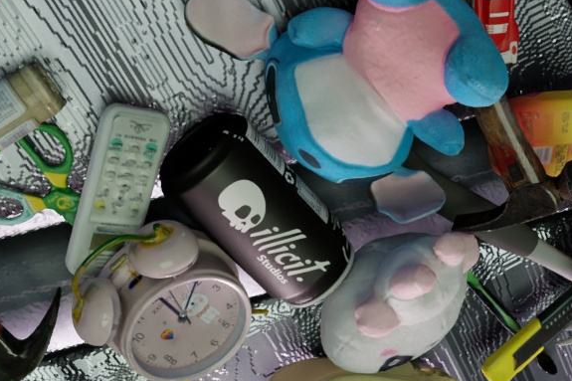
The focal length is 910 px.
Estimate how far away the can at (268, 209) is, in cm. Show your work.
Edges: (183, 133), (336, 287)
True size ~ 16.3 cm
Size in the image = sqrt((336 - 183)**2 + (287 - 133)**2) = 217 px
Distance from the camera = focal length * true size / size in the image = 910 * 16.3 / 217 = 68.4 cm
